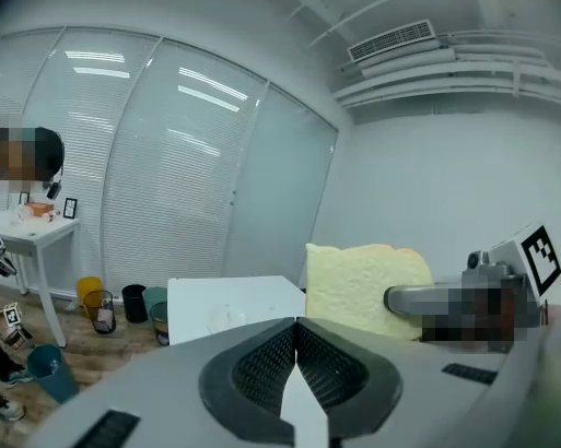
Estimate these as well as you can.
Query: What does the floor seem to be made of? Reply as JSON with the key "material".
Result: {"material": "wood"}
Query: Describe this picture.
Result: A gripper's wide-angle camera looks across a grey surface at a slice of bread held by another gripper, in a white room with blinds behind glass panels and several bins on the floor.
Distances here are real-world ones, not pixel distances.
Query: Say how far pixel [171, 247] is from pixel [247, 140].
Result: Approximately 1.14 m.
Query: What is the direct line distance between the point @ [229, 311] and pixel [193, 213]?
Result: Approximately 1.05 m.
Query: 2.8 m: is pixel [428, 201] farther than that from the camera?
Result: No.
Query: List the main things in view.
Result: bread slice, grippers, bins, white table, blinds, pipes, air vent, black-and-white markers
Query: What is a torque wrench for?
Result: It tightens a bolt or nut to a specific torque.
